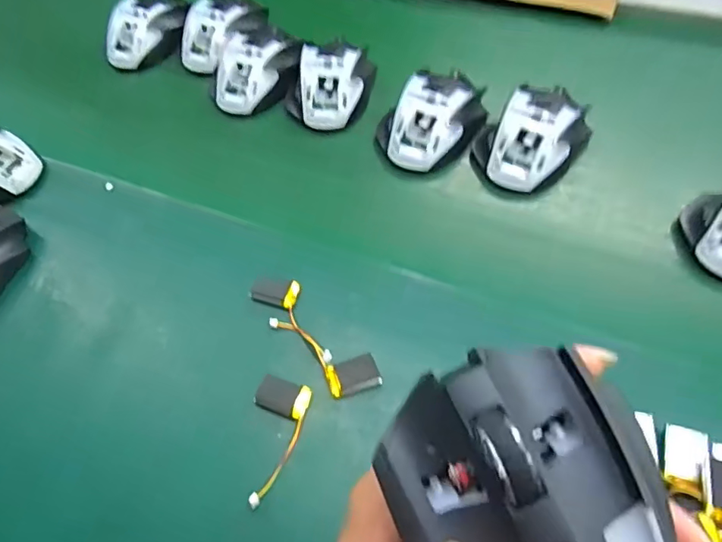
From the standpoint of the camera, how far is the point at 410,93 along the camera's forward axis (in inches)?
17.12

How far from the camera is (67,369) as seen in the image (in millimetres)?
337

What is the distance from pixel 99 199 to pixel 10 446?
0.199m

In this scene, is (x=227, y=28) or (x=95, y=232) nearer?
(x=95, y=232)

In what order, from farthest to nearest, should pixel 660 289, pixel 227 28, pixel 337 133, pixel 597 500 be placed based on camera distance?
pixel 227 28 > pixel 337 133 > pixel 660 289 > pixel 597 500

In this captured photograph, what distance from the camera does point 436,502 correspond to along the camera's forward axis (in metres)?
0.129

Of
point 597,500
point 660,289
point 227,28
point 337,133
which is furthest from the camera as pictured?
point 227,28

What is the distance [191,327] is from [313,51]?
0.922 ft

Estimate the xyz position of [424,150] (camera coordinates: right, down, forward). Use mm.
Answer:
(51, -98, 429)

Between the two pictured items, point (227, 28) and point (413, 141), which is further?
point (227, 28)

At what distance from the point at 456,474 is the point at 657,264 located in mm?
338

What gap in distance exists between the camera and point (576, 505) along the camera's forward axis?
0.124 metres

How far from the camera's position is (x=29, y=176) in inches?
16.64

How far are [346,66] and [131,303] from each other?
0.903ft

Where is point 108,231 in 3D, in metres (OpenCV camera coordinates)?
(-0.199, -0.031, 0.392)

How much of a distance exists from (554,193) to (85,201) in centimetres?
38.1

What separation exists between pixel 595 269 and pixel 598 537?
0.315 metres

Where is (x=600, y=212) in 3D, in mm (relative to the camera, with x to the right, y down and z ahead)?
(184, -46, 417)

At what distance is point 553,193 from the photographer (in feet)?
1.402

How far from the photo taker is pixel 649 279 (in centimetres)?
40.4

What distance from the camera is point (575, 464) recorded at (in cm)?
12.8

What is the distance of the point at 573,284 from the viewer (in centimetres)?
41.0

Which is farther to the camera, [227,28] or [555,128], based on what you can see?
[227,28]
